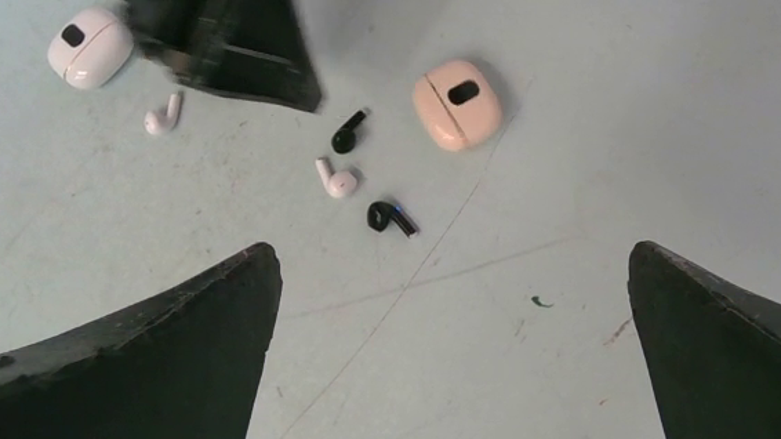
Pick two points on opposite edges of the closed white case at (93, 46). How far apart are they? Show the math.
True span ≈ 4.5 cm
Edges: (68, 22), (117, 70)
Apparent span = √((117 - 68)² + (70 - 22)²) = 69 px
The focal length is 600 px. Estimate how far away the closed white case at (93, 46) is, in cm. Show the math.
Depth = focal length · true span / apparent span = 600 · 4.5 / 69 = 39.1 cm
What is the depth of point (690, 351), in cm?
10.9
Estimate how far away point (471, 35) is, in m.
0.379
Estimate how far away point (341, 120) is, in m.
0.377
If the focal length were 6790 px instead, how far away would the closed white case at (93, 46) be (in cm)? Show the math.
Depth = focal length · true span / apparent span = 6790 · 4.5 / 69 = 442.8 cm
